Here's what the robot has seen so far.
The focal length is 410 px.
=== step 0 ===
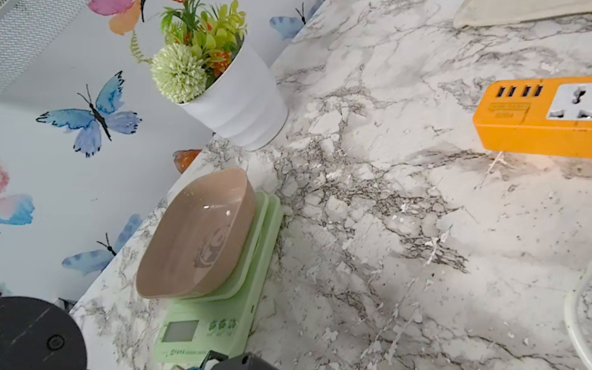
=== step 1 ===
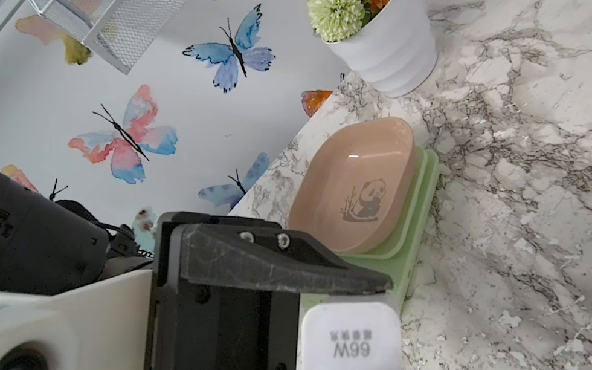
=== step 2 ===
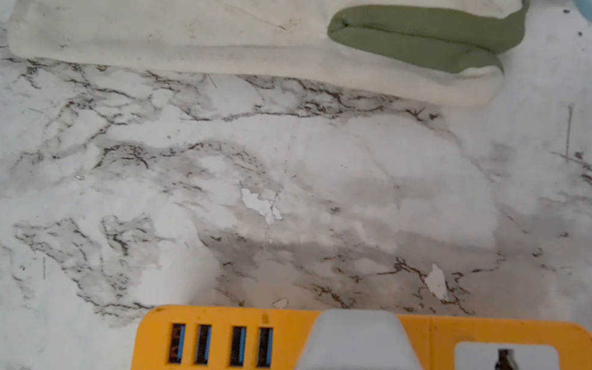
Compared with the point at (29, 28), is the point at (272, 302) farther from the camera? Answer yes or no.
No
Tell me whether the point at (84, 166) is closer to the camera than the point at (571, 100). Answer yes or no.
No
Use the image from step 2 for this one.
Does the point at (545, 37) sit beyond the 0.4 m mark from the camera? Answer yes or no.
No
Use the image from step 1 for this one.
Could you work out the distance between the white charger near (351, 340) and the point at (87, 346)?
Approx. 0.098 m
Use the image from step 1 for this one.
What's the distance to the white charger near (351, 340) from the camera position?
Approx. 0.095 m
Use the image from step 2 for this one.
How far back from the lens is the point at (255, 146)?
Approx. 0.195 m
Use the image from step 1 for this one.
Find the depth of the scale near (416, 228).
Approx. 0.376 m
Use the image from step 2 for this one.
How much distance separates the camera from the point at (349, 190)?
Approx. 0.181 m
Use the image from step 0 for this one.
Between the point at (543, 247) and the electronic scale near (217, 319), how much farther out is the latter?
Approx. 0.150 m
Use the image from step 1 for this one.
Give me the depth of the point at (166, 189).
Approx. 0.743 m
